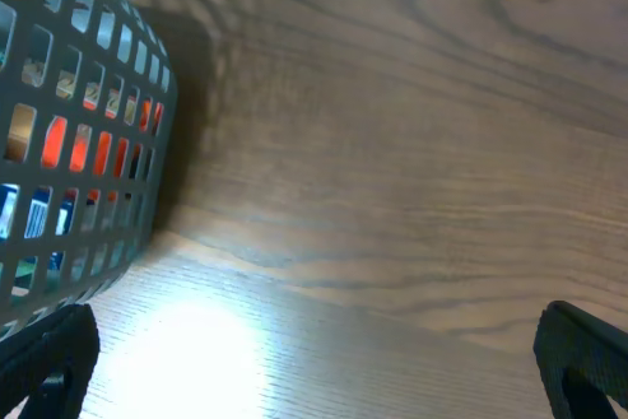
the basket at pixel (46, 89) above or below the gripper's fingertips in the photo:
above
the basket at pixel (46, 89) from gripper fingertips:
18.0 centimeters
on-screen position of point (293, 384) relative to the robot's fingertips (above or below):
below
